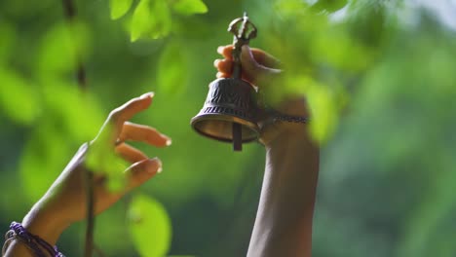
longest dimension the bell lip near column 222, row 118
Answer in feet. About 0.3 feet, I think.
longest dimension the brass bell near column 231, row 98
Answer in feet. Probably 0.5 feet.
